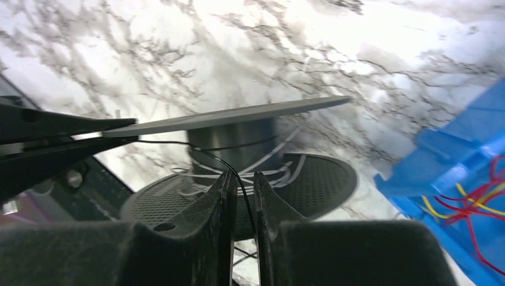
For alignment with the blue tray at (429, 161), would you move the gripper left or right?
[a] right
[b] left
[a]
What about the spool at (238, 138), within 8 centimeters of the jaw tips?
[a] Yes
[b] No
[a]
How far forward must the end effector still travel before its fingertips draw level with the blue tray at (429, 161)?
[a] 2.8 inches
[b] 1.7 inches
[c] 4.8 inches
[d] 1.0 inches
[b]
